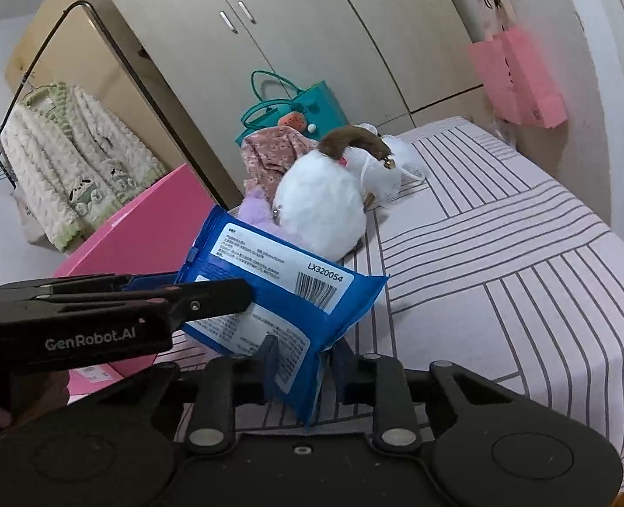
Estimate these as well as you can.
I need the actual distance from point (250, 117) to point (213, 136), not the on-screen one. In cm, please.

15.9

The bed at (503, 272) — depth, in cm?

15.6

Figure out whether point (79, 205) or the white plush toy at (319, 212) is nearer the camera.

white plush toy at (319, 212)

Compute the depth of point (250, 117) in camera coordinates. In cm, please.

106.7

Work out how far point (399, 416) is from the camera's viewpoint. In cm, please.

6.2

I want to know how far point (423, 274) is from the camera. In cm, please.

18.9

